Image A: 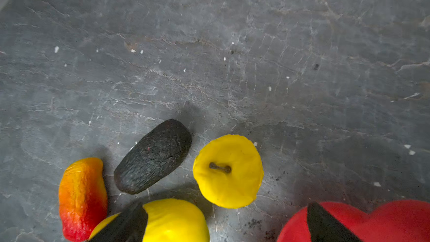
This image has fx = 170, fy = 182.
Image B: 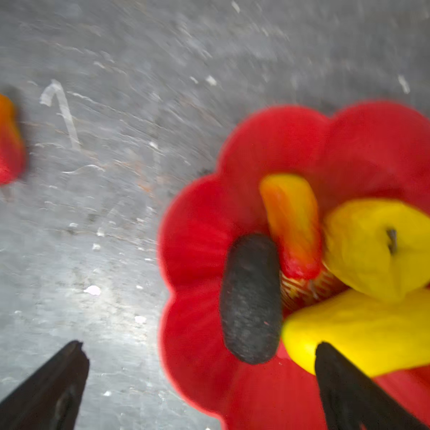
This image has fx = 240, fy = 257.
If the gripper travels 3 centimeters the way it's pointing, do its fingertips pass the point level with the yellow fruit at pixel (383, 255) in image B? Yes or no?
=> No
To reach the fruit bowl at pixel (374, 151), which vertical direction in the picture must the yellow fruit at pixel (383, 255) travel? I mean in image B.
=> up
